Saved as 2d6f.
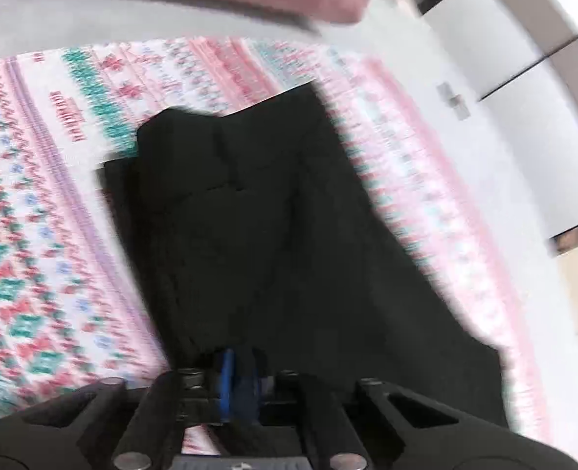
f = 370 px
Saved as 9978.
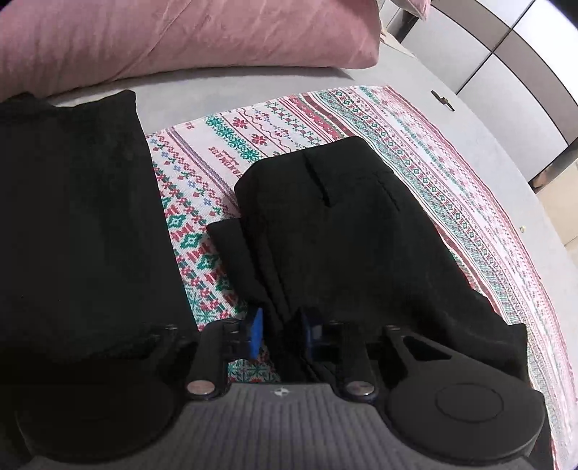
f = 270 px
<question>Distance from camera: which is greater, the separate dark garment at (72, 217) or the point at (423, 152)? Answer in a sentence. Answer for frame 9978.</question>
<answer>Comparing the separate dark garment at (72, 217) with the point at (423, 152), the object at greater depth is the point at (423, 152).</answer>
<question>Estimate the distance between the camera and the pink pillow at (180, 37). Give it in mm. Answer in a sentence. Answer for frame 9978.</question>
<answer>In camera coordinates, the pink pillow at (180, 37) has a depth of 174 mm.</answer>
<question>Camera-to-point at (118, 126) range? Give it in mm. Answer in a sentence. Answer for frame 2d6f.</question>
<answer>The point at (118, 126) sits 184 mm from the camera.</answer>
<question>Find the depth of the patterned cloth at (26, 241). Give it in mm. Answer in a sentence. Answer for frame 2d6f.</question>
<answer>The camera is separated from the patterned cloth at (26, 241) by 129 mm.</answer>
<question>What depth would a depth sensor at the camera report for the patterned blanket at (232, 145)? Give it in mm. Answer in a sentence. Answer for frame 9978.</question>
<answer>The camera sees the patterned blanket at (232, 145) at a depth of 209 mm.</answer>
